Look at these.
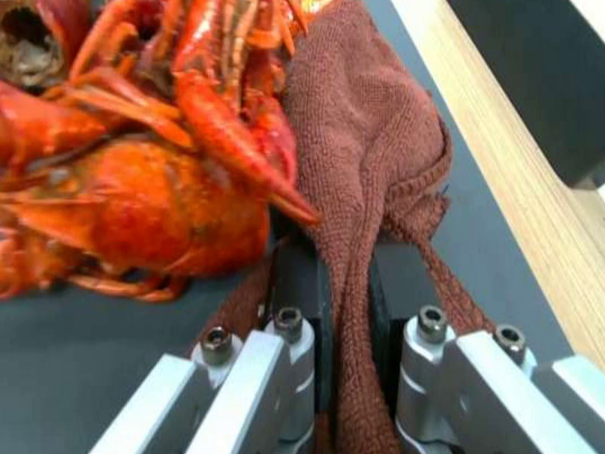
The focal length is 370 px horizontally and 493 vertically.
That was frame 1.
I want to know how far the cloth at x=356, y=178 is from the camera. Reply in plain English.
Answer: 121 millimeters.
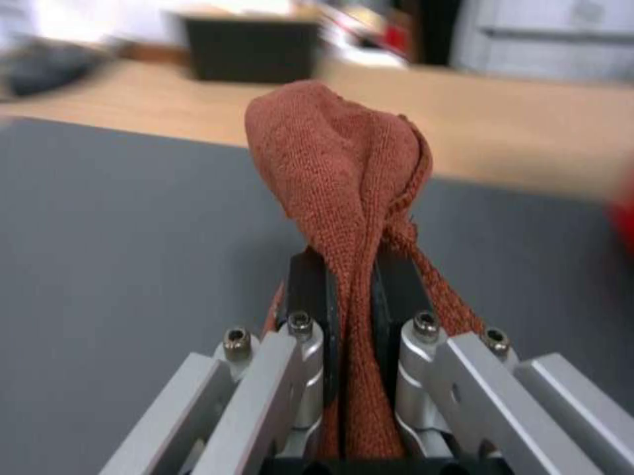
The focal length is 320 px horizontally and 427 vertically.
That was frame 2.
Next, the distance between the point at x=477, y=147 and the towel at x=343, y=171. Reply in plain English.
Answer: My estimate is 332 millimeters.
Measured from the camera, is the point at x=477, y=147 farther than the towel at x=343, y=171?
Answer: yep
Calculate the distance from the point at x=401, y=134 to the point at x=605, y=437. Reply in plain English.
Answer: The distance is about 103 millimeters.
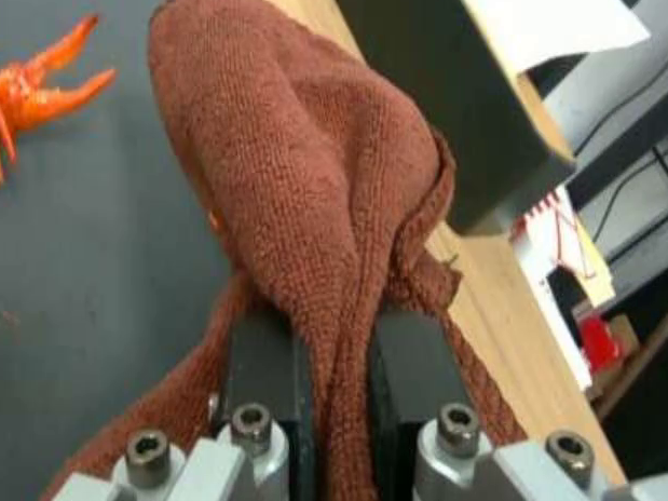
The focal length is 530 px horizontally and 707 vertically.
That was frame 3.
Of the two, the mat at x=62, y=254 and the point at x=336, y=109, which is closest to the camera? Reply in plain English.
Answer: The point at x=336, y=109 is the nearer one.
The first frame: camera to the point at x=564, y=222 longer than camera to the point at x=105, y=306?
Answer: yep
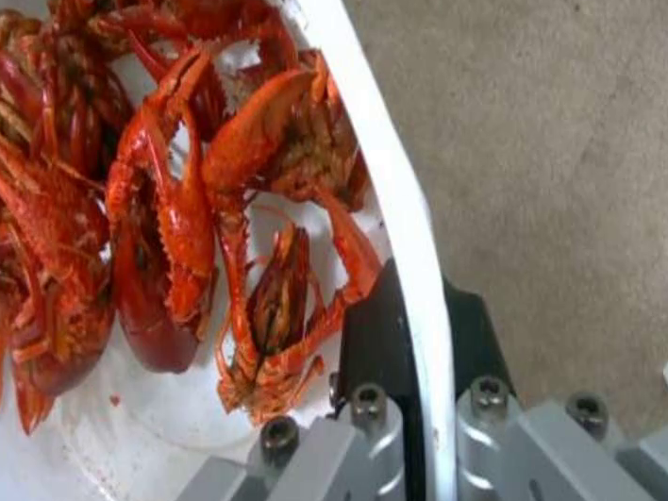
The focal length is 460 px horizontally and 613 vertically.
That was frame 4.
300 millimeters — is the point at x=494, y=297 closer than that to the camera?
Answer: nope
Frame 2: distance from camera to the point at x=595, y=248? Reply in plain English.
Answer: Estimated at 287 millimeters.
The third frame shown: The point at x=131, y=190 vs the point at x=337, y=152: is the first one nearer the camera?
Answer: nope
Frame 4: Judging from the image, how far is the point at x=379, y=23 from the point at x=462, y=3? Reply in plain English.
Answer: Just about 118 millimeters.
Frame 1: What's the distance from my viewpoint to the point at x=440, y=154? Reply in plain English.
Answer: That's 152 millimeters.
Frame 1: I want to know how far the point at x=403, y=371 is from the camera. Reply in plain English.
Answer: Roughly 86 millimeters from the viewpoint.
